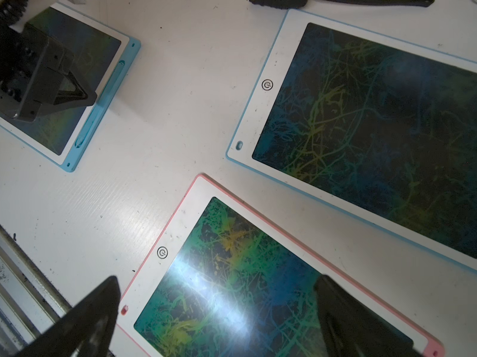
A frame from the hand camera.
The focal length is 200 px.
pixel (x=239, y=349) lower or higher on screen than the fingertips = Lower.
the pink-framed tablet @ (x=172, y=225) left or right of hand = Left.
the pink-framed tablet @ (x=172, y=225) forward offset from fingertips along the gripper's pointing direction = 121 mm.
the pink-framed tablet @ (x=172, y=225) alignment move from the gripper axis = Left by 48 mm; down by 63 mm.
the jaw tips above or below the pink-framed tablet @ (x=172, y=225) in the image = Below.
